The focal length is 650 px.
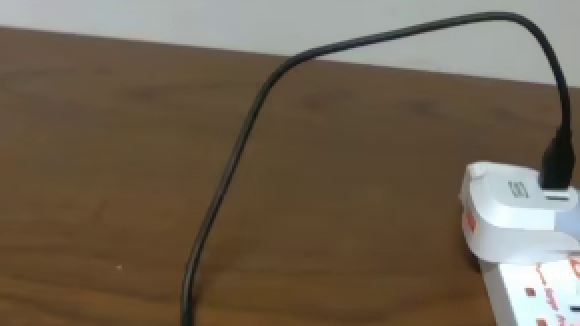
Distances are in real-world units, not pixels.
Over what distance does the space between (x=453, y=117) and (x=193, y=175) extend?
0.22 metres

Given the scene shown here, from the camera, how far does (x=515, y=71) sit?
1.999 feet

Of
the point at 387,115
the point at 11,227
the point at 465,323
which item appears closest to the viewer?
the point at 465,323

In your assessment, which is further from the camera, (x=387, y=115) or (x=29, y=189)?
(x=387, y=115)

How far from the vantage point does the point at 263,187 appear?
422mm

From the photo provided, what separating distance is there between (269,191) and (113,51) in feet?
0.79

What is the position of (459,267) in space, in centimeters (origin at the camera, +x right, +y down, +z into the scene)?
(9.7, 6.0, 36.2)

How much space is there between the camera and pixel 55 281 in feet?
1.14

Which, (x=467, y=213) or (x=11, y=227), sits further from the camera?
(x=11, y=227)

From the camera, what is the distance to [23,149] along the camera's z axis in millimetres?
447

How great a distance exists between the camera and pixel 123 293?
34.0 cm

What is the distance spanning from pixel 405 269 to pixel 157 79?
0.912ft

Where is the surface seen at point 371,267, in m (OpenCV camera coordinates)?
(0.046, 0.058, 0.360)

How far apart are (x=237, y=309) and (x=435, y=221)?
138 mm

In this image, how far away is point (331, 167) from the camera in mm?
444

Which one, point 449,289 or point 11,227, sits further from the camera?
point 11,227

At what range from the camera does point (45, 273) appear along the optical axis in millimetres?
350

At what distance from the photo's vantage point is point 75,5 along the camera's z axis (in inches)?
24.55

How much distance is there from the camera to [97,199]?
40.6cm

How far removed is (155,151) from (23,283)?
13.4 centimetres

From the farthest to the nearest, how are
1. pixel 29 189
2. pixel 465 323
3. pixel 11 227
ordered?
pixel 29 189, pixel 11 227, pixel 465 323

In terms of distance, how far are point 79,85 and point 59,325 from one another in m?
0.25

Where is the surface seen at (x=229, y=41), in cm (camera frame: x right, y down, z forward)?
(-5.4, -11.4, 62.5)
